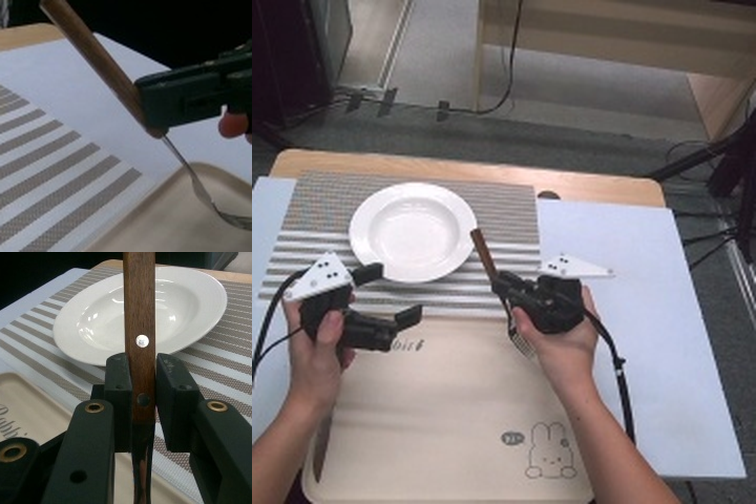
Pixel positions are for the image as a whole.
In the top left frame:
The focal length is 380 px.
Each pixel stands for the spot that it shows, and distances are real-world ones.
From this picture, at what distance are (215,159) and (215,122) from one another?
8.7 cm

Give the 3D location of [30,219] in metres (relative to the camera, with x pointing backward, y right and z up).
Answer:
(-0.254, -0.065, -0.064)

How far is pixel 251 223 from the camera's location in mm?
331

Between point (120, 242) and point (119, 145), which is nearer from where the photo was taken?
point (120, 242)

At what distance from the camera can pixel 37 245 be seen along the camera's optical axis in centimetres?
23.7

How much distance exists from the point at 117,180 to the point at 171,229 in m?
0.062

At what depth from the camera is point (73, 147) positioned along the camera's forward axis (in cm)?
34.7

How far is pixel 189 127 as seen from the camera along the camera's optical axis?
45.8 centimetres

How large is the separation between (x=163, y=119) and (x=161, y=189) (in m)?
0.119

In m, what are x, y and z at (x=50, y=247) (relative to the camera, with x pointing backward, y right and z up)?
(-0.239, -0.049, -0.079)

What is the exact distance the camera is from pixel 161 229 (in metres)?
0.287

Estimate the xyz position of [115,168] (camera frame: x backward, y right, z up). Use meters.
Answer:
(-0.341, -0.010, -0.037)

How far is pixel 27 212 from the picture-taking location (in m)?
0.259

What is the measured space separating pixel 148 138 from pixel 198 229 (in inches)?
5.02

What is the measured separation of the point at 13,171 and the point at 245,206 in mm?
200

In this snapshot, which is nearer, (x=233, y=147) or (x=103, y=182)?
(x=103, y=182)

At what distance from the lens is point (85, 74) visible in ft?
1.627

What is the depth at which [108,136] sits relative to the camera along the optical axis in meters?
0.384

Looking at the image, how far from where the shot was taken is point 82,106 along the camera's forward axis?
419mm

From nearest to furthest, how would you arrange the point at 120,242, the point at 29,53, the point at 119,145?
the point at 120,242 < the point at 119,145 < the point at 29,53

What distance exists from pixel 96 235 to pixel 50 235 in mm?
34

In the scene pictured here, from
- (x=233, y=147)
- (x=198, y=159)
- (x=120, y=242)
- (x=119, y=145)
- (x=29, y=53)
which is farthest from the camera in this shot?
(x=29, y=53)

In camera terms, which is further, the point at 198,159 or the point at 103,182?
the point at 198,159
